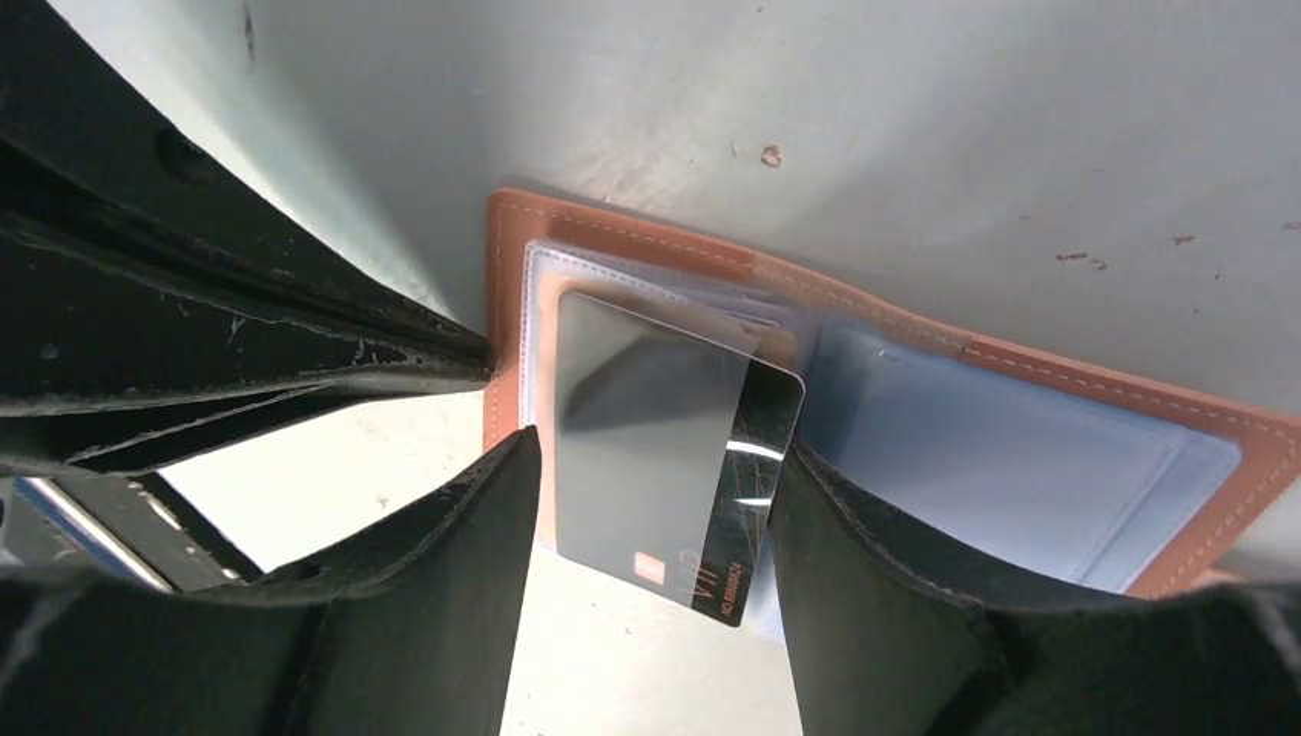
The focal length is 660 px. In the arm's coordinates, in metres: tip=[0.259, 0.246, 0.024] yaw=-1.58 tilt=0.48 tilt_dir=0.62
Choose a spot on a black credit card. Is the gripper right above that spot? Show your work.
Black credit card: pixel (675, 407)
Where the gripper would land: (650, 441)
Offset right in the picture ≈ 0.006 m
Offset up in the picture ≈ 0.010 m
Picture right, in the arm's axes = (cos(yaw), sin(yaw)) = (cos(-1.58), sin(-1.58)) = (-0.009, -1.000)
Picture up, in the arm's axes = (-sin(yaw), cos(yaw)) = (1.000, -0.009)
Move = offset right × picture right + offset up × picture up = 0.006 × (-0.009, -1.000) + 0.010 × (1.000, -0.009) = (0.010, -0.006) m
New position = tip + move = (0.259, 0.246) + (0.010, -0.006) = (0.269, 0.240) m
Length of the move = √(0.010² + (-0.006)²) = 0.012 m
Lined up (within 0.02 m)? 0.012 < 0.02, so yes
